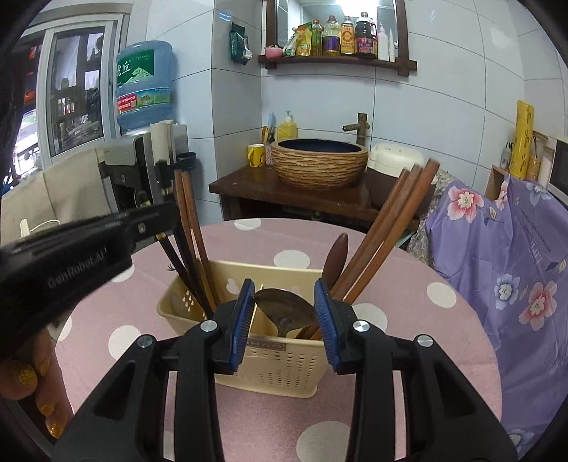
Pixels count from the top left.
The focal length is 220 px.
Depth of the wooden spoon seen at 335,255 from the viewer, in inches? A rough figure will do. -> 6
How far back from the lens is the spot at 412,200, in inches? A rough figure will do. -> 4
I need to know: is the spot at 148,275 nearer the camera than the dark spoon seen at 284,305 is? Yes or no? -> No
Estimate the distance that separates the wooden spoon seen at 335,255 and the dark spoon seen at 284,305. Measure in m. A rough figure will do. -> 0.06
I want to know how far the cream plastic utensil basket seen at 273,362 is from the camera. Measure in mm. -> 149
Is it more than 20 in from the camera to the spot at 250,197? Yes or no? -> Yes
